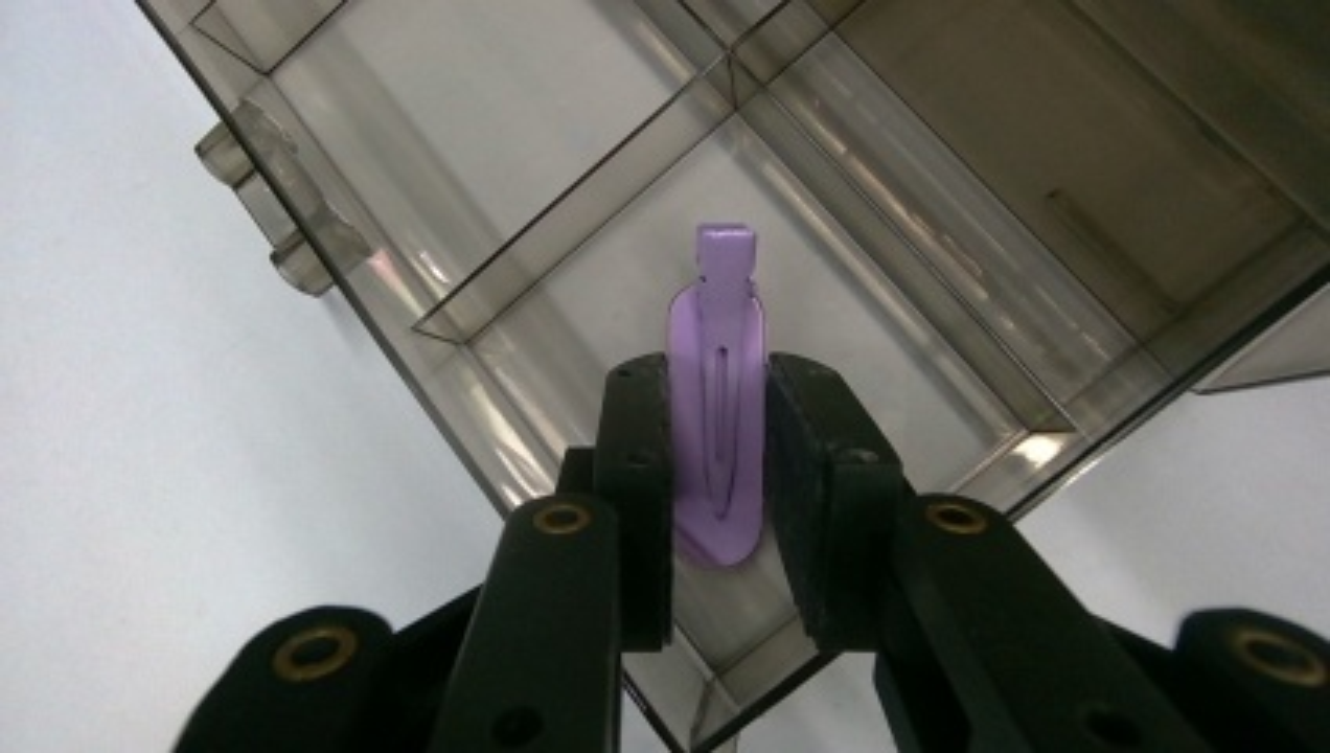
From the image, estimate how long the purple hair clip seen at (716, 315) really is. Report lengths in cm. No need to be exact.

5 centimetres.

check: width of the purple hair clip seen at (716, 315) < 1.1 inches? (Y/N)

Y.

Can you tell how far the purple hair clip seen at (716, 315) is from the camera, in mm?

89 millimetres.

